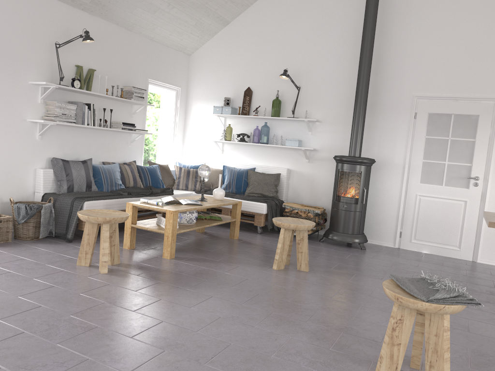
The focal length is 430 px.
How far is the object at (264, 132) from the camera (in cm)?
653.9
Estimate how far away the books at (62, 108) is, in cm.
502.3
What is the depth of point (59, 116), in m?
5.016
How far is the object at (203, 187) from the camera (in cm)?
532.6
